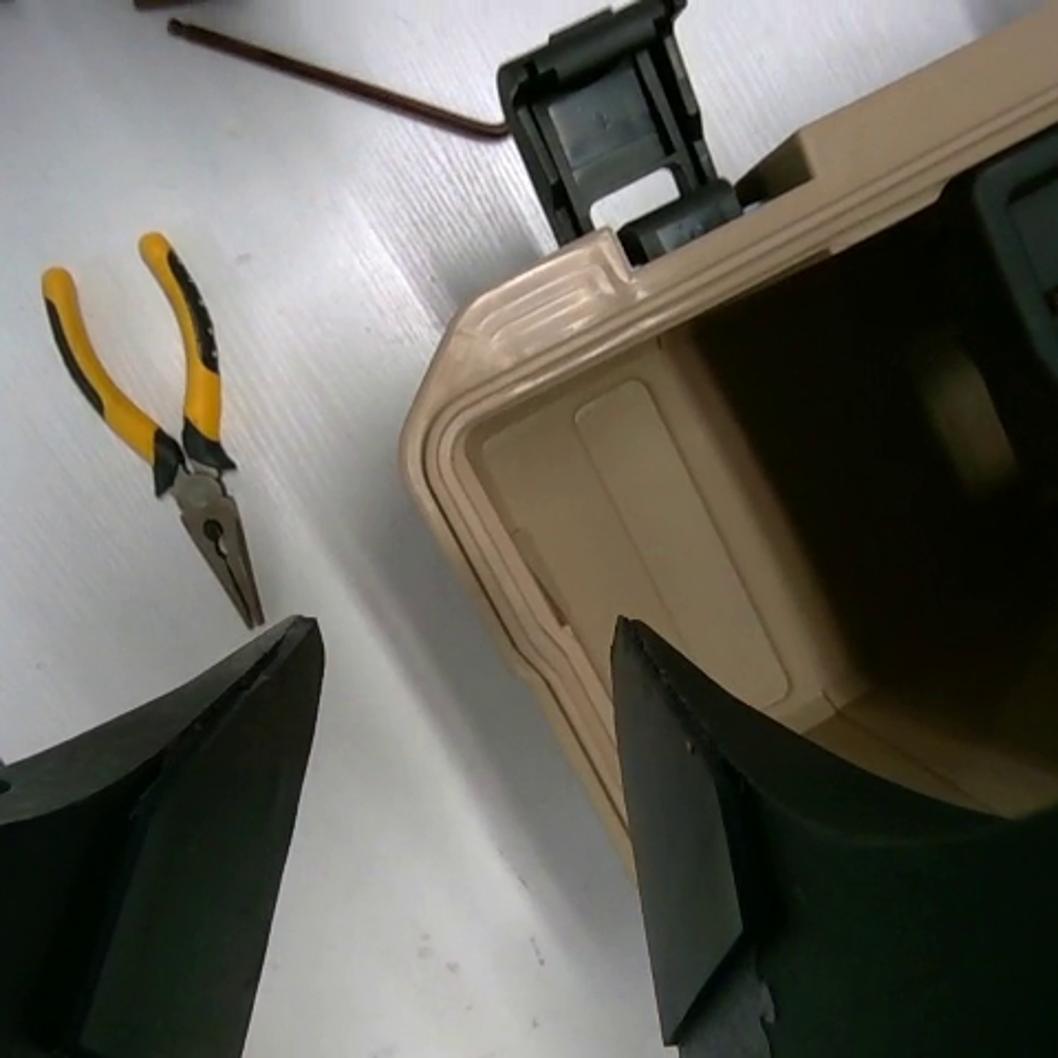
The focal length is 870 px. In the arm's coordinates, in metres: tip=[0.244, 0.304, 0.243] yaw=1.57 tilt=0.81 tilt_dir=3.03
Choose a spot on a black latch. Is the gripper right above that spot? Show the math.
Black latch: at (600, 104)
Spot straight below the gripper: (426, 537)
Gap right in the picture ≈ 0.044 m
Gap up in the picture ≈ 0.129 m
Picture right, in the arm's axes = (cos(yaw), sin(yaw)) = (cos(1.57), sin(1.57)) = (0.001, 1.000)
Picture up, in the arm's axes = (-sin(yaw), cos(yaw)) = (-1.000, 0.001)
Move = gap right × picture right + gap up × picture up = 0.044 × (0.001, 1.000) + 0.129 × (-1.000, 0.001) = (-0.129, 0.044) m
Target = tip + move = (0.244, 0.304) + (-0.129, 0.044) = (0.115, 0.348) m
Length of the move = √((-0.129)² + 0.044²) = 0.136 m
Lined up (within 0.02 m)? 0.136 ≥ 0.02, so no
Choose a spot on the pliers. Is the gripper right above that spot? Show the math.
Pliers: at (188, 468)
Spot straight below the gripper: (426, 537)
Gap right in the picture ≈ -0.099 m
Gap up in the picture ≈ 0.029 m
Picture right, in the arm's axes = (cos(yaw), sin(yaw)) = (cos(1.57), sin(1.57)) = (0.001, 1.000)
Picture up, in the arm's axes = (-sin(yaw), cos(yaw)) = (-1.000, 0.001)
Move = gap right × picture right + gap up × picture up = -0.099 × (0.001, 1.000) + 0.029 × (-1.000, 0.001) = (-0.029, -0.099) m
Target = tip + move = (0.244, 0.304) + (-0.029, -0.099) = (0.215, 0.205) m
Length of the move = √((-0.029)² + (-0.099)²) = 0.103 m
Lined up (within 0.02 m)? 0.103 ≥ 0.02, so no
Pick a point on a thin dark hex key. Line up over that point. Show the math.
Thin dark hex key: at (424, 111)
Spot straight below the gripper: (426, 537)
Gap right in the picture ≈ -0.001 m
Gap up in the picture ≈ 0.175 m
Picture right, in the arm's axes = (cos(yaw), sin(yaw)) = (cos(1.57), sin(1.57)) = (0.001, 1.000)
Picture up, in the arm's axes = (-sin(yaw), cos(yaw)) = (-1.000, 0.001)
Move = gap right × picture right + gap up × picture up = -0.001 × (0.001, 1.000) + 0.175 × (-1.000, 0.001) = (-0.175, -0.001) m
Target = tip + move = (0.244, 0.304) + (-0.175, -0.001) = (0.069, 0.303) m
Length of the move = √((-0.175)² + (-0.001)²) = 0.175 m
Already lined up (within 0.02 m)? 0.175 ≥ 0.02, so no
